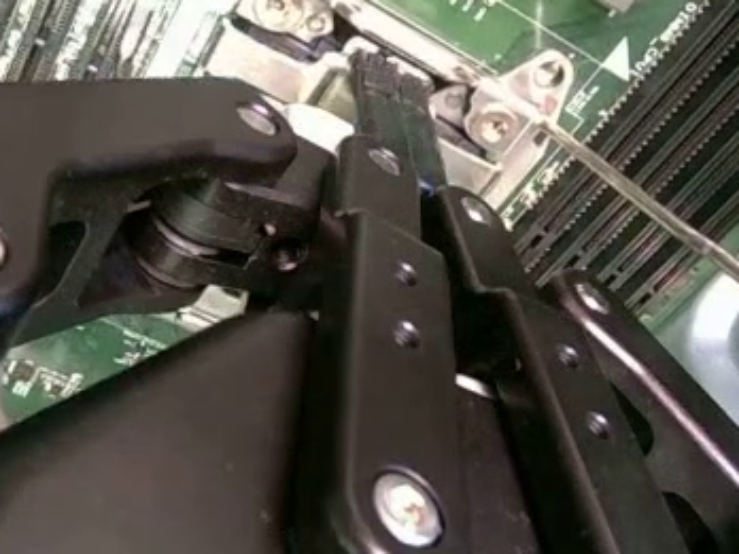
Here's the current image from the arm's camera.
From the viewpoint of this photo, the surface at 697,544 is 111 millimetres away.
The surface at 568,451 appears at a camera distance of 87 millimetres.
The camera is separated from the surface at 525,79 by 162 millimetres.
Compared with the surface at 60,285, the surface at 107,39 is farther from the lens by 56 millimetres.
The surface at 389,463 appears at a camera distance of 72 millimetres.
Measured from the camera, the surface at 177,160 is 101 millimetres away.
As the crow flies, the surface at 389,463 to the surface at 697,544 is 59 millimetres.
